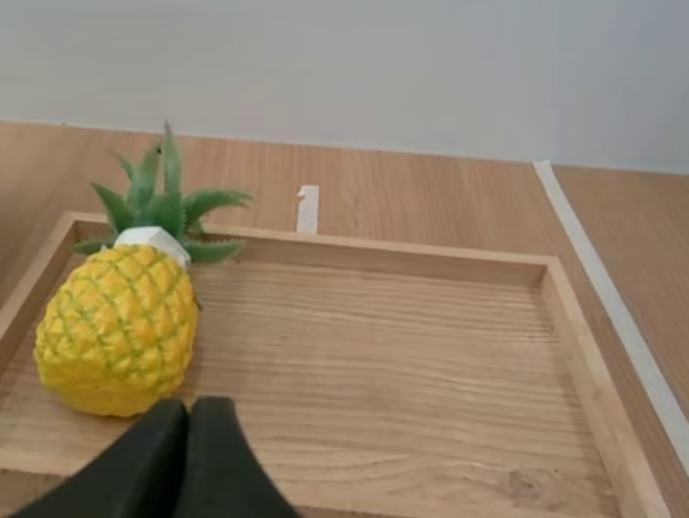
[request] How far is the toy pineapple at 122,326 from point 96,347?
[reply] It's about 1.1 cm.
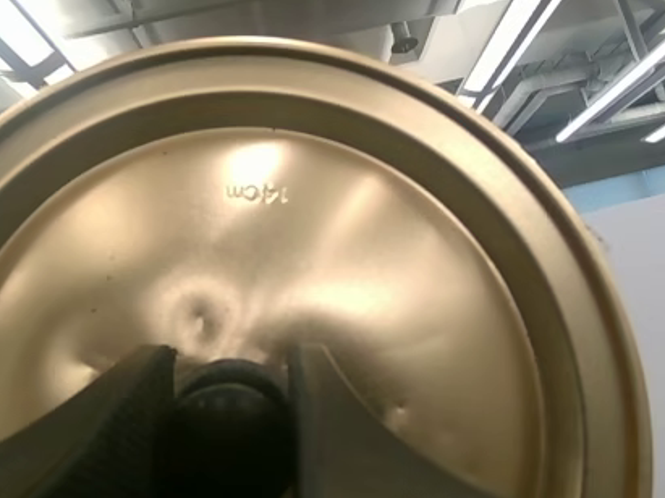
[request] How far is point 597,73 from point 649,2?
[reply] It's about 66.9 cm.
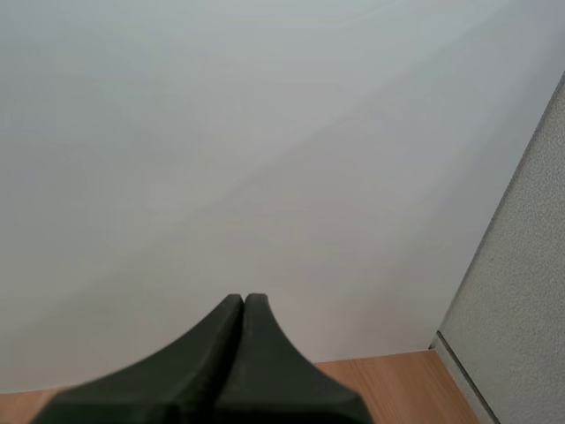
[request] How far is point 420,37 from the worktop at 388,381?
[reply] It's about 53.5 cm.
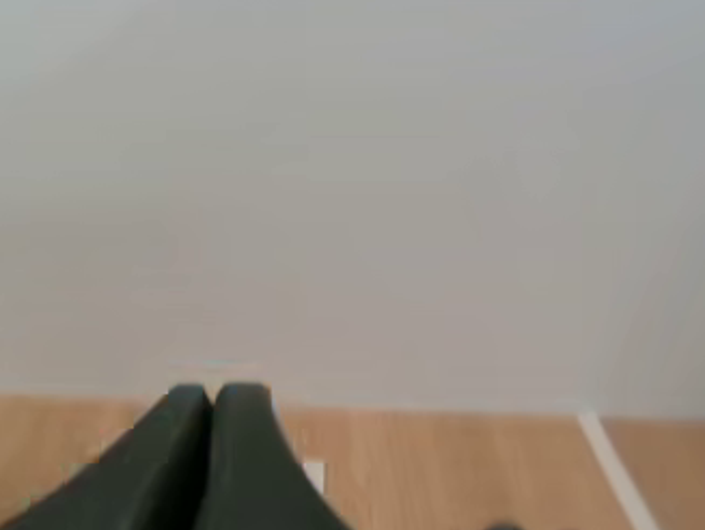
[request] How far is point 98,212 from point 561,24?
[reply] It's about 27.9 cm.
